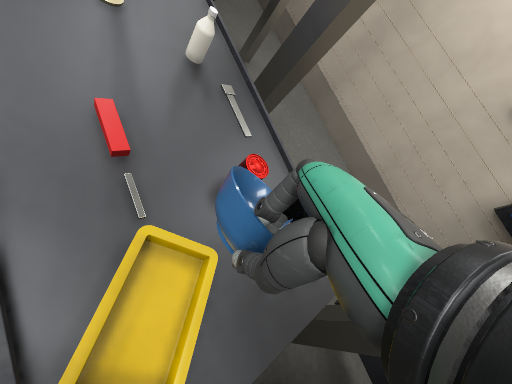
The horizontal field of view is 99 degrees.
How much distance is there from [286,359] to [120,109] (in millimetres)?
1802

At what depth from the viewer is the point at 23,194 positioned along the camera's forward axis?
465 millimetres

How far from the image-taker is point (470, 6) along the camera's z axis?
7.006ft

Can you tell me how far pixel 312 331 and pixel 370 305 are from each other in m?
1.455

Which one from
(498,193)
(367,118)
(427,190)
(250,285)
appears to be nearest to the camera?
(250,285)

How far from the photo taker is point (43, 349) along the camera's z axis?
398 millimetres

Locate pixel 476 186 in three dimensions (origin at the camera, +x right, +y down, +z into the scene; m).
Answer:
(2.359, -0.059, 2.348)

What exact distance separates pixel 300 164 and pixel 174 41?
1.066 m

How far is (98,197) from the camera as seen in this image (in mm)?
542

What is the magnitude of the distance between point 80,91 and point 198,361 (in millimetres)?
782

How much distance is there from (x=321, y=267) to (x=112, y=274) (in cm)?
55.7

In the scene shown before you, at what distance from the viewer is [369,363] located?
1638 millimetres

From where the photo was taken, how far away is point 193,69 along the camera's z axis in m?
0.926

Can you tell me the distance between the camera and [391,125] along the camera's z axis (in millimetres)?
2799

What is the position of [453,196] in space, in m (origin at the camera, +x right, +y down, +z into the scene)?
(2.249, 0.051, 2.499)

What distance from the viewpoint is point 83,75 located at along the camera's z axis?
64.3 cm

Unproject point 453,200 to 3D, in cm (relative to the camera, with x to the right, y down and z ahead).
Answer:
(225.5, 9.7, 250.5)

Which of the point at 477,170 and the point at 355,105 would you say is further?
the point at 355,105

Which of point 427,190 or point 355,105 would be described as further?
point 355,105

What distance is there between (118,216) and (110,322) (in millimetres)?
234

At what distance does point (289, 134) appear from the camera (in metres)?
2.741

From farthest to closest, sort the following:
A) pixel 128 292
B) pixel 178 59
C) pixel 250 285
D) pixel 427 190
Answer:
pixel 427 190
pixel 178 59
pixel 250 285
pixel 128 292

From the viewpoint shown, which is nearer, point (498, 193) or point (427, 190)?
point (498, 193)
